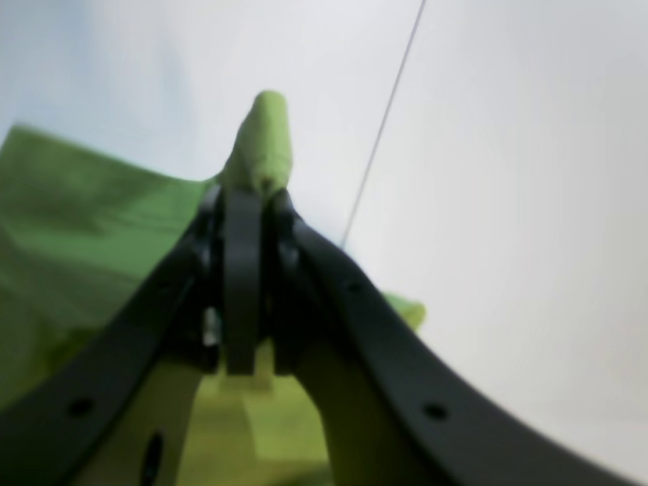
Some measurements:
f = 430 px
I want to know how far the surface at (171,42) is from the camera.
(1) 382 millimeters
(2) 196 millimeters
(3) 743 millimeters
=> 2
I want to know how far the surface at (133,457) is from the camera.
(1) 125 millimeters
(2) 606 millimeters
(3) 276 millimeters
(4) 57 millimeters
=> 4
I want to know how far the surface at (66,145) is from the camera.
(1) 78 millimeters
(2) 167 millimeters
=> 2
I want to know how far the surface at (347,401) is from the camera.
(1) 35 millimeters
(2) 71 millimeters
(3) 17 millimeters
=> 2
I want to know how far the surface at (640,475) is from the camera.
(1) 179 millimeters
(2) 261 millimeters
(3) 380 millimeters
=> 2
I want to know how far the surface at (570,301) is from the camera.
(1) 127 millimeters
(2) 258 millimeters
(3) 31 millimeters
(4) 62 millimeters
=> 2
